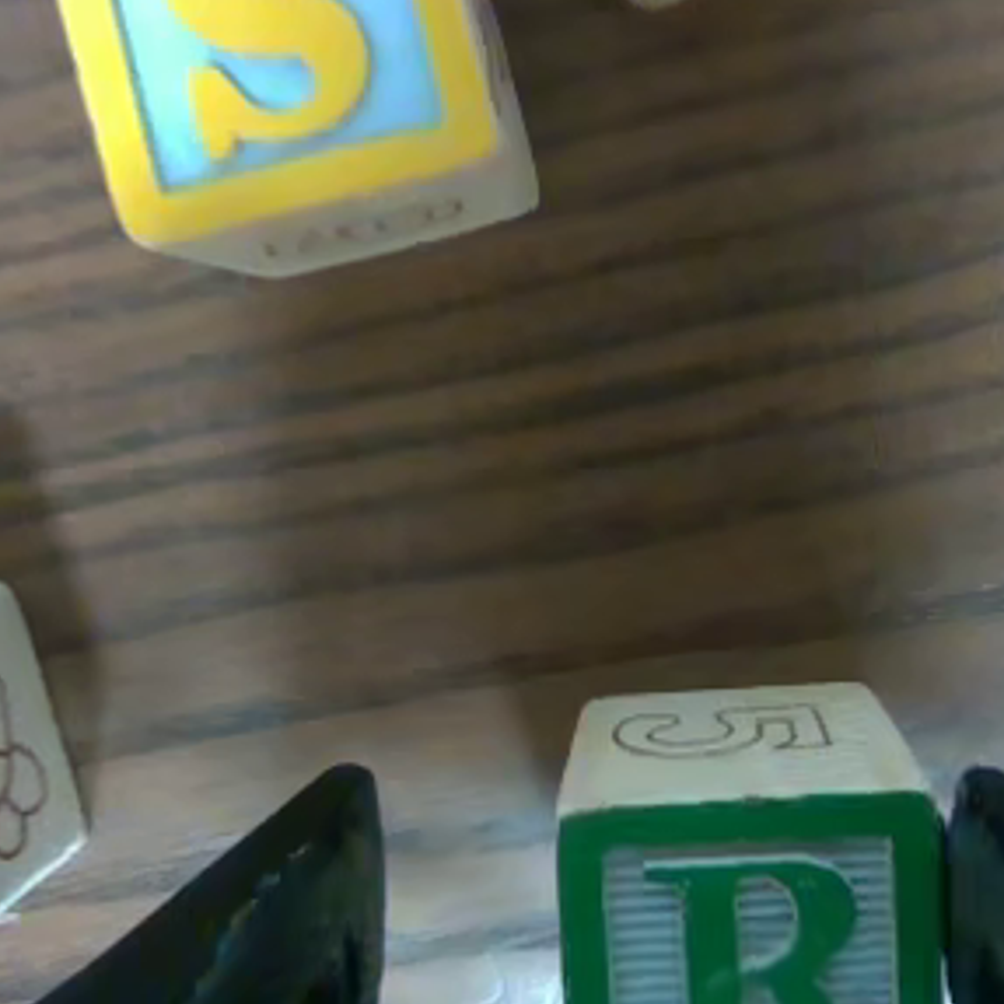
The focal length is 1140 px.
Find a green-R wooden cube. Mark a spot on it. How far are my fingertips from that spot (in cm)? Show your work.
Where the fingertips would meet: pixel (640, 834), depth ≈ 9.5 cm
Green-R wooden cube: pixel (750, 816), depth ≈ 8.6 cm
Ahead = object depth − fingertip depth = 8.6 − 9.5 = -0.9 cm
Right of the fingertips ≈ 0.8 cm
Down from the fingertips ≈ -0.5 cm
Distance = √(ahead² + right² + down²) = √((-0.9)² + 0.8² + (-0.5)²) = 1.3 cm
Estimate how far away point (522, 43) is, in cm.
11.4
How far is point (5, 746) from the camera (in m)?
0.11
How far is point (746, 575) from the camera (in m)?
0.12
